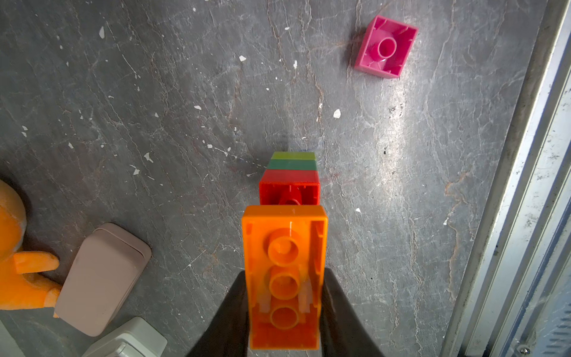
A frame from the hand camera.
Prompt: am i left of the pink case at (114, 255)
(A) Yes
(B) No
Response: B

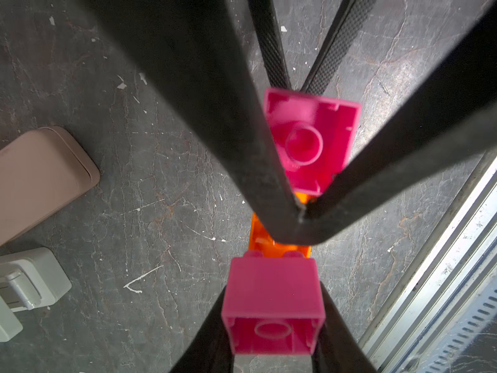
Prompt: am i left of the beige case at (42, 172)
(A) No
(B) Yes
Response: A

